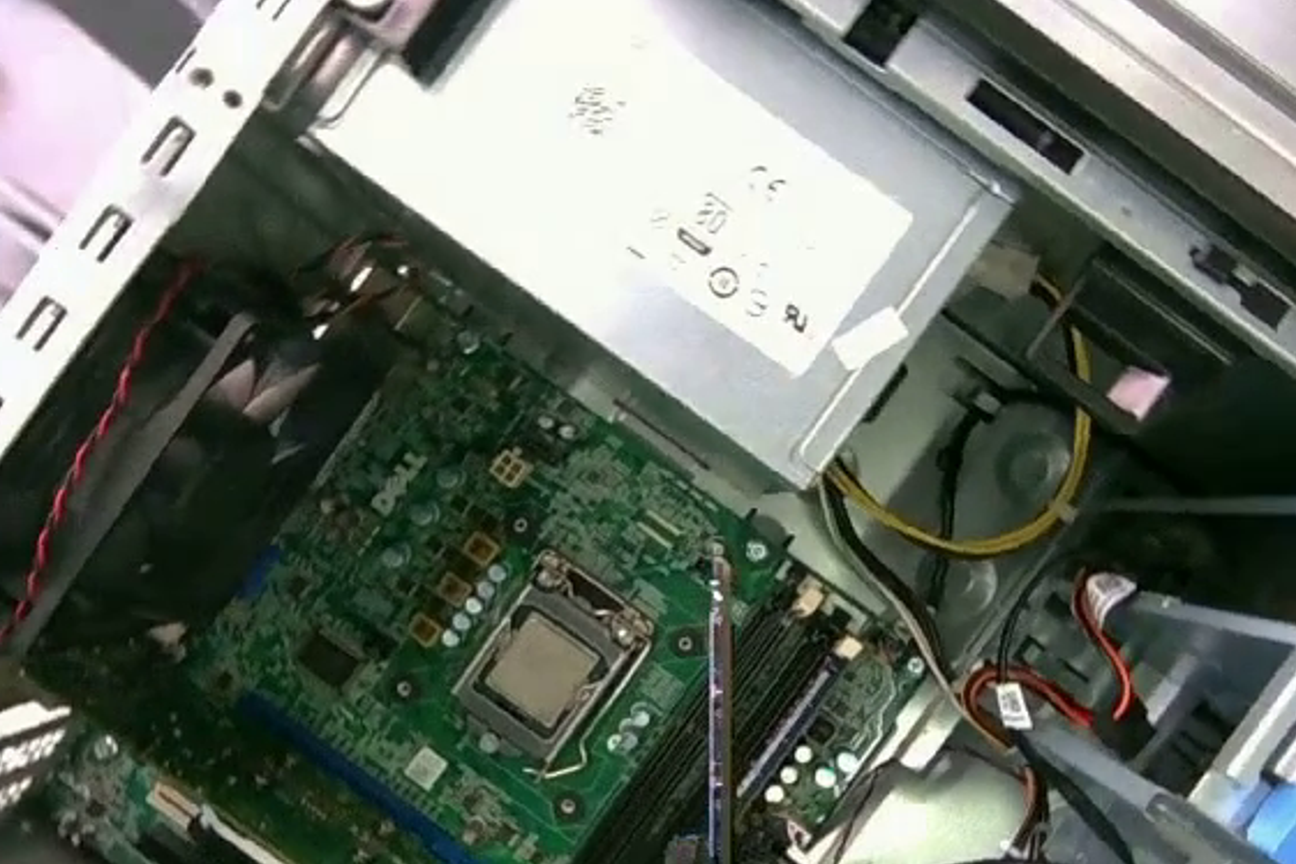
the processor socket depth value	13.1 inches
the processor socket width	1.9 inches
